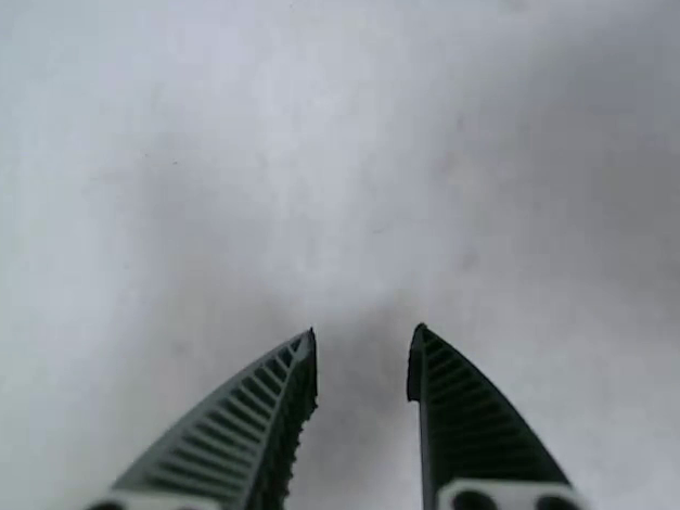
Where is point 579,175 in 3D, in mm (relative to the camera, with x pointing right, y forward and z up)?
(67, 137, 22)

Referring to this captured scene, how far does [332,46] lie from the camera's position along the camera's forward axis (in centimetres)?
17.0

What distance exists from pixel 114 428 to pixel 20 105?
141 millimetres

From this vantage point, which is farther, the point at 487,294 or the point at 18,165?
the point at 18,165

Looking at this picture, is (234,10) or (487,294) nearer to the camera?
(487,294)

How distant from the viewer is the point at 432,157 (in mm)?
151

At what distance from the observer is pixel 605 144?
0.136 metres

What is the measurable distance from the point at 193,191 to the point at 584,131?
0.126m

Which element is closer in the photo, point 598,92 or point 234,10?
point 598,92

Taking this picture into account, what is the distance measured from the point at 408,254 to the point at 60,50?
0.569 feet

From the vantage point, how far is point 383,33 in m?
0.165

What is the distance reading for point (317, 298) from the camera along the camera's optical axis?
0.152 metres

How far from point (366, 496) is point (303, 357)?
0.050 m

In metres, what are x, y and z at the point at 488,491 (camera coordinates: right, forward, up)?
(0.023, 0.075, -0.036)

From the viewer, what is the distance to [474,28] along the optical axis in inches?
6.12

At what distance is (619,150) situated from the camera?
13.5cm

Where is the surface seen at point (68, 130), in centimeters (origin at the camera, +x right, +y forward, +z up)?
(-10.8, 19.6, 4.9)

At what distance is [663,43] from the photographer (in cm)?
13.7

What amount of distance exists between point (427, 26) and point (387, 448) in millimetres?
131

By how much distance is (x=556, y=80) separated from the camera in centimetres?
14.4

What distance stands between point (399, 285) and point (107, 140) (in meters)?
0.127
